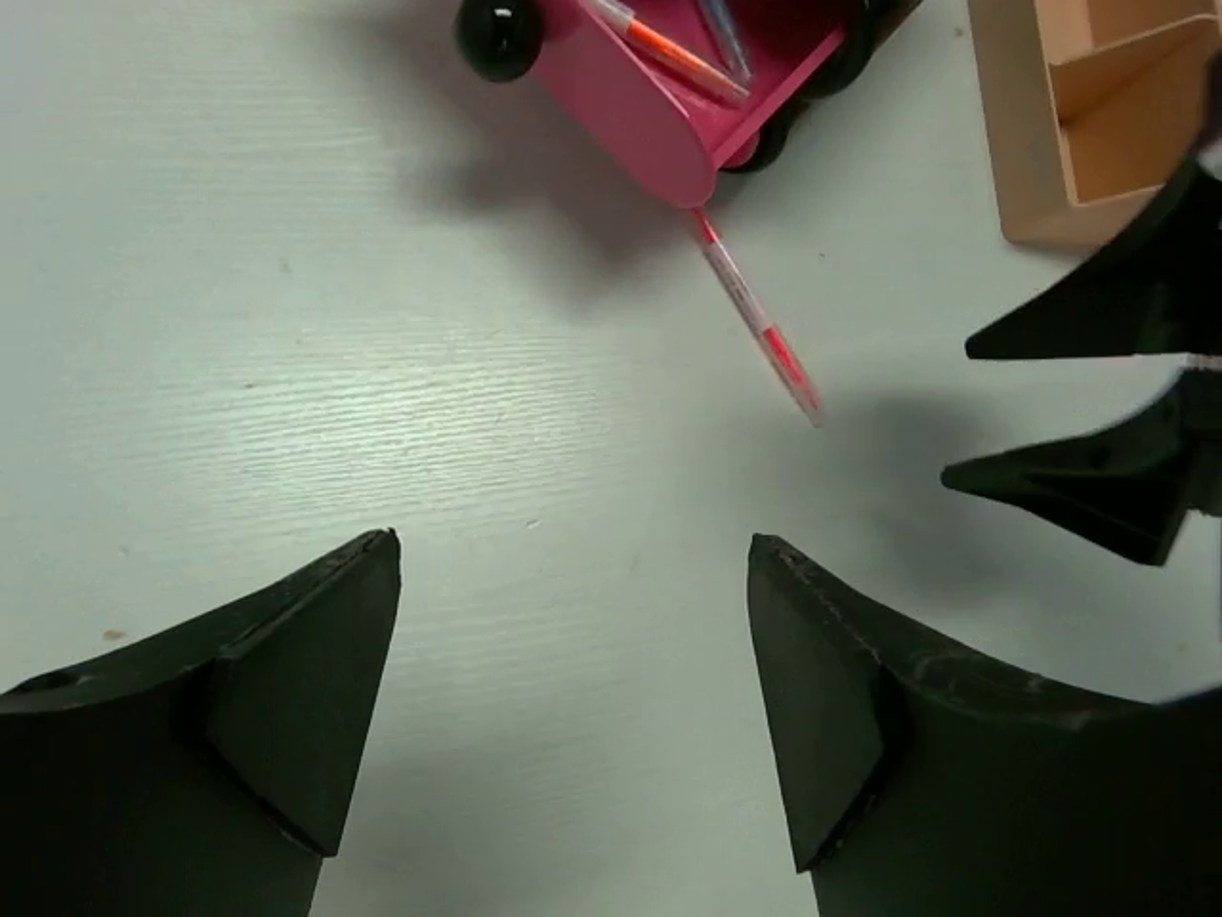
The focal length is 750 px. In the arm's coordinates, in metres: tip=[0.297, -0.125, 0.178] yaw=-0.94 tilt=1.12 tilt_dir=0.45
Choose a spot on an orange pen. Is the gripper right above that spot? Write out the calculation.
Orange pen: at (646, 39)
Where the gripper would land: (445, 584)
Gap right in the picture ≈ 0.052 m
Gap up in the picture ≈ 0.197 m
Picture right, in the arm's axes = (cos(yaw), sin(yaw)) = (cos(-0.94), sin(-0.94)) = (0.590, -0.808)
Picture up, in the arm's axes = (-sin(yaw), cos(yaw)) = (0.808, 0.590)
Move = gap right × picture right + gap up × picture up = 0.052 × (0.590, -0.808) + 0.197 × (0.808, 0.590) = (0.190, 0.074) m
Goal = tip + move = (0.297, -0.125) + (0.190, 0.074) = (0.487, -0.051) m
Length of the move = √(0.190² + 0.074²) = 0.204 m
Lined up (within 0.02 m)? 0.204 ≥ 0.02, so no
